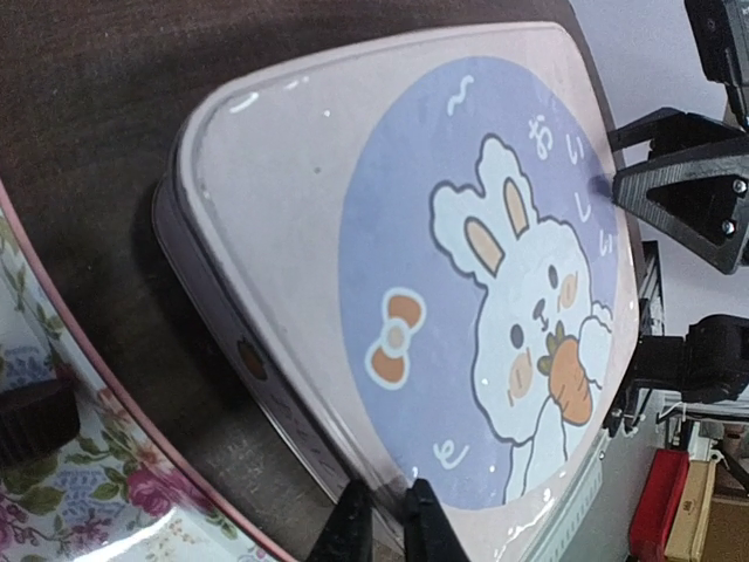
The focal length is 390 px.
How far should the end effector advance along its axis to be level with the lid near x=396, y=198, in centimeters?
~2.8 centimeters.
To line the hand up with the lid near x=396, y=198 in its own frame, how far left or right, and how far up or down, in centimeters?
0.1 centimeters right; 6.9 centimeters up.
